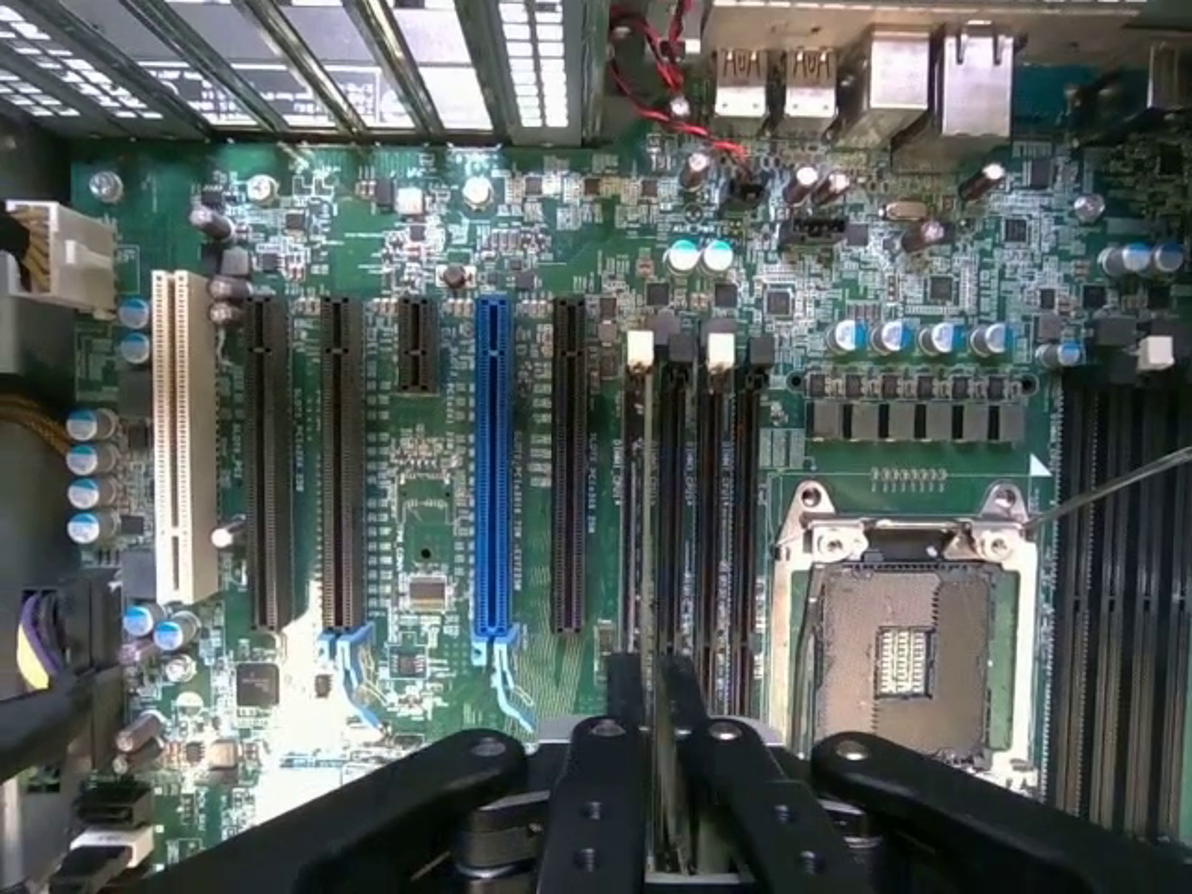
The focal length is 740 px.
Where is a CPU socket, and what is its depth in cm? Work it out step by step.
Position in the image: (902, 645)
Edges: (770, 632), (1037, 635)
Size in the image = √((1037 − 770)² + (635 − 632)²) = 267 px
Physical size ≈ 7.7 cm
Distance from the camera = focal length × physical size / size in the image = 740 × 7.7 / 267 = 21.3 cm
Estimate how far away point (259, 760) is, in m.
0.205
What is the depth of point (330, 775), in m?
0.205
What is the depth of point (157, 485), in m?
0.185
